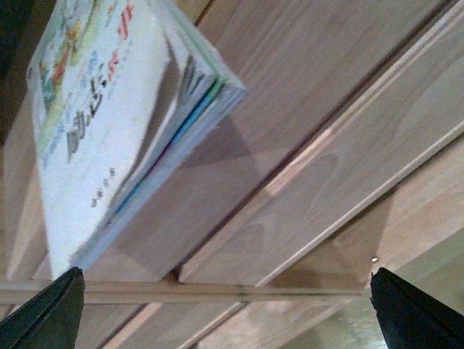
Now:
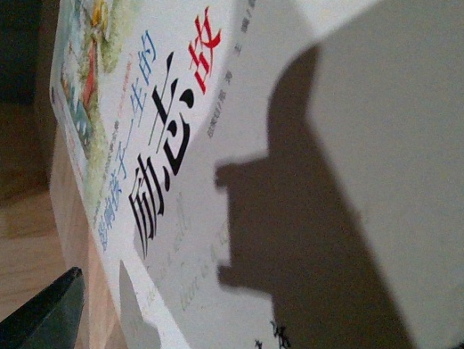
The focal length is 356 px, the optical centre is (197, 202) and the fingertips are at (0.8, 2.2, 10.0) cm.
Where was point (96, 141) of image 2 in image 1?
[55, 104]
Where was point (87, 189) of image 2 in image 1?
[41, 133]
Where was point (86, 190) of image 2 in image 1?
[41, 134]
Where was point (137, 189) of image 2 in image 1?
[72, 128]
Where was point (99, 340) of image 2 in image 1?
[22, 246]
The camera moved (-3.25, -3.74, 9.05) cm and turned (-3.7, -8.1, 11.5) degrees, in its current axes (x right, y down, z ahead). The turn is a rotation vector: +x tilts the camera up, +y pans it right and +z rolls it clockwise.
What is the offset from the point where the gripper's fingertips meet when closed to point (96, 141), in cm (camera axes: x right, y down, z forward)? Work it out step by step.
Same point in image 1: (55, 104)
Lens distortion: small
With the camera's turn undone = (55, 104) rotated by (3.7, 8.1, -11.5) degrees = (90, 109)
Disparity in y = 109 - 141 = -32 px
Pixels from centre = 109 - 202 = -93 px
Depth = (focal length · move down - pixels from centre · move ahead) / disparity = (356 · (-3.74) - (-93) · 9.05) / (-32) = (-1331.44 - (-841.65)) / (-32) = -489.79 / (-32) = 15.3 cm
Right of the camera = (x - centre x) · depth / focal length = (96 - 197) · 15.3 / 356 = -4.3 cm
Down from the camera = (y - centre y) · depth / focal length = (141 - 202) · 15.3 / 356 = -2.6 cm
From the fingertips = (right, down, depth) - fingertips = (-4.3, -2.6, 15.3) - (0.8, 2.2, 10.0) = (-5.1, -4.8, 5.3) cm
Between the fingers? no
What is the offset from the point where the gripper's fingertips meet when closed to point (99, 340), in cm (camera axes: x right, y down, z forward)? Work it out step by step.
Same point in image 1: (22, 246)
Lens distortion: small
With the camera's turn undone = (22, 246) rotated by (3.7, 8.1, -11.5) degrees = (91, 248)
Disparity in y = 248 - 340 = -92 px
Pixels from centre = 248 - 202 = 46 px
Depth = (focal length · move down - pixels from centre · move ahead) / disparity = (356 · (-3.74) - 46 · 9.05) / (-92) = (-1331.44 - 416.3) / (-92) = -1747.74 / (-92) = 19.0 cm
Right of the camera = (x - centre x) · depth / focal length = (99 - 197) · 19.0 / 356 = -5.2 cm
Down from the camera = (y - centre y) · depth / focal length = (340 - 202) · 19.0 / 356 = 7.4 cm
From the fingertips = (right, down, depth) - fingertips = (-5.2, 7.4, 19.0) - (0.8, 2.2, 10.0) = (-6.0, 5.2, 9.0) cm
Between the fingers? no
